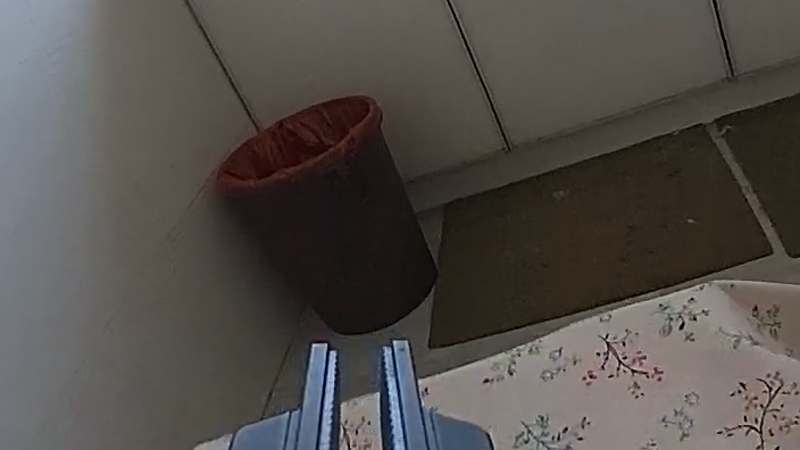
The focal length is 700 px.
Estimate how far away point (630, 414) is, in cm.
40.5
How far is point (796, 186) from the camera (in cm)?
87.8
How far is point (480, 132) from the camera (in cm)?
117.9
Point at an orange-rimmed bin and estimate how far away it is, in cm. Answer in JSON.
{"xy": [316, 189], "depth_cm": 94.8}
